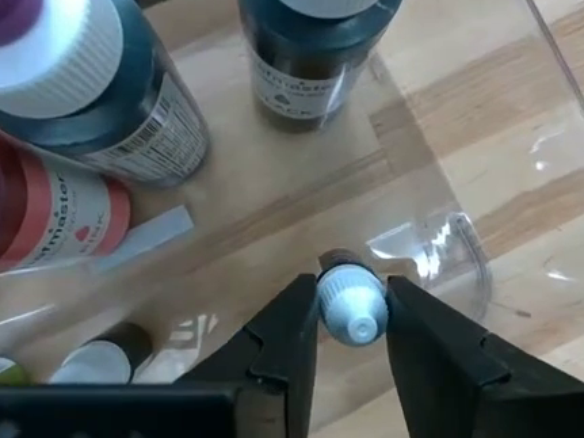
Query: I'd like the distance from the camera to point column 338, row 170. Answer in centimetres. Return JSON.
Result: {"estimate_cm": 16.5}
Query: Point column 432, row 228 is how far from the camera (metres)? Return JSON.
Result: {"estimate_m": 0.166}
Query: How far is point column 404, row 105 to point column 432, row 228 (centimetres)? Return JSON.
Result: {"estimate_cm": 4.9}
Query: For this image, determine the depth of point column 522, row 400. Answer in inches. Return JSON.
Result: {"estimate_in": 2.0}
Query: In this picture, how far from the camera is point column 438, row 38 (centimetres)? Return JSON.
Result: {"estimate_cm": 16.9}
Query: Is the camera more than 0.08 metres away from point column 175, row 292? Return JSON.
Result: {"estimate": true}
